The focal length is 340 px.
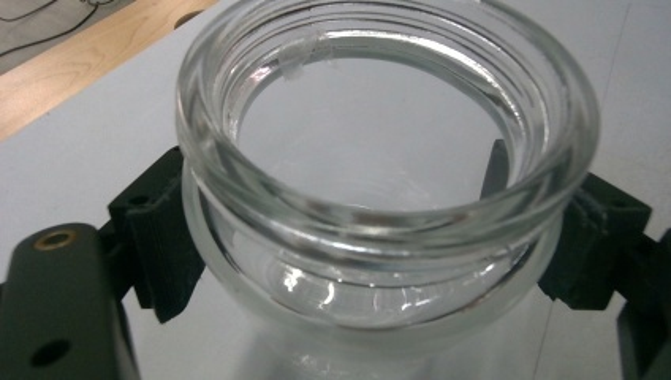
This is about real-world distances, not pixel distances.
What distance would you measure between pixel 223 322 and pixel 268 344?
22mm

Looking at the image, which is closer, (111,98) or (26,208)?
(26,208)

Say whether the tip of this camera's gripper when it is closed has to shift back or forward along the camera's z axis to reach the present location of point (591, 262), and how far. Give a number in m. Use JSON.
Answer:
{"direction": "back", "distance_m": 0.034}

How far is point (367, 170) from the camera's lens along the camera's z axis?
0.629 feet

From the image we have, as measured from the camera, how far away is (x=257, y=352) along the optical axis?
140 mm

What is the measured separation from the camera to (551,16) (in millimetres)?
282

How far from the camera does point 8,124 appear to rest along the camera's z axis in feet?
0.773

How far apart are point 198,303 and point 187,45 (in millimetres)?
194

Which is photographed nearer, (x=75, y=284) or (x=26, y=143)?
(x=75, y=284)

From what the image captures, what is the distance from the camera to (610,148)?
0.659ft

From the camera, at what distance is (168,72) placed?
0.236 meters

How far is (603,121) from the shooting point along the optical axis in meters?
0.214

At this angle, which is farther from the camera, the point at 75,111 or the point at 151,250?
the point at 75,111

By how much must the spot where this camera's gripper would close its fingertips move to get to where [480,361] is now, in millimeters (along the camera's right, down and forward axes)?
(54, 74, 30)

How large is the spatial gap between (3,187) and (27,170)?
13 millimetres

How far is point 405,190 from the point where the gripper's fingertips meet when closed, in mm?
84

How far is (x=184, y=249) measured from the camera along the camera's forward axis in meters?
0.083

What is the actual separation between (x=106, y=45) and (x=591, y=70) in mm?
379

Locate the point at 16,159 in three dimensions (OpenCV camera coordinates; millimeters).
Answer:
(-182, -18, 195)

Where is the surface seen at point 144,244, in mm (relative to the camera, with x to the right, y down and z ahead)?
(-41, 12, 73)

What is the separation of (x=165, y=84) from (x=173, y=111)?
0.028m

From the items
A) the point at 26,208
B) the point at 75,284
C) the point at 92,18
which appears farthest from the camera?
the point at 92,18

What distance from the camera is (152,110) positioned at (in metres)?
0.216

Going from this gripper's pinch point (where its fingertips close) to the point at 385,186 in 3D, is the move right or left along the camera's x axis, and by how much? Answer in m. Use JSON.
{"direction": "right", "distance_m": 0.022}

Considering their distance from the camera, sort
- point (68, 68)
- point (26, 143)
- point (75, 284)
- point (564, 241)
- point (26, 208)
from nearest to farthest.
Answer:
point (75, 284) → point (564, 241) → point (26, 208) → point (26, 143) → point (68, 68)

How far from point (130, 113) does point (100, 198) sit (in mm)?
63

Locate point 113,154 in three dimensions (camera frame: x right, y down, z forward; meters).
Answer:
(-0.128, -0.021, 0.197)
